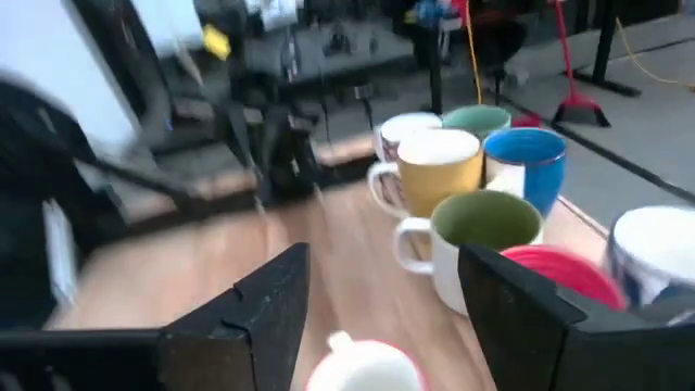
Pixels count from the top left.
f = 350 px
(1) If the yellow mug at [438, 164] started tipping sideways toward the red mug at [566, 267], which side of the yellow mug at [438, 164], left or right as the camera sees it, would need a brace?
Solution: right
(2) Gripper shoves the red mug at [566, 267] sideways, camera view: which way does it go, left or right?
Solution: right
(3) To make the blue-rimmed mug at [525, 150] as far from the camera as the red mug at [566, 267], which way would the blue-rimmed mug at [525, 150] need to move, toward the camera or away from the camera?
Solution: toward the camera
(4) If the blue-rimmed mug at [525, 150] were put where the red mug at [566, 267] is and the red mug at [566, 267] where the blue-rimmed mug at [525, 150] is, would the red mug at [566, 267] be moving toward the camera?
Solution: no
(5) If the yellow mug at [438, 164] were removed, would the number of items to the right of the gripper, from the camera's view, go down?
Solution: yes
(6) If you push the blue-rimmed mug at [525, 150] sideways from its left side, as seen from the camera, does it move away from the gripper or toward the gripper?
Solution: away from the gripper
